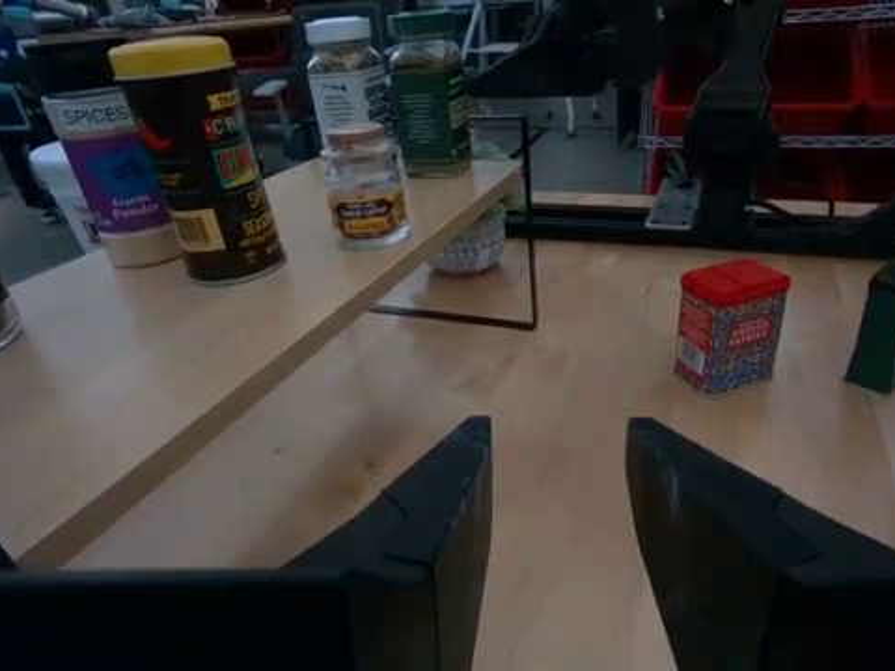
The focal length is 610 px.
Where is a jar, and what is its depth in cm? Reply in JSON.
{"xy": [364, 183], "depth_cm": 31.3}
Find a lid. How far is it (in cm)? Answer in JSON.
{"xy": [165, 56], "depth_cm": 24.9}
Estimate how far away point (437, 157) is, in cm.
42.8
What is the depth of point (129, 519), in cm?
36.9
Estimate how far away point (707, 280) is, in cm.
41.0
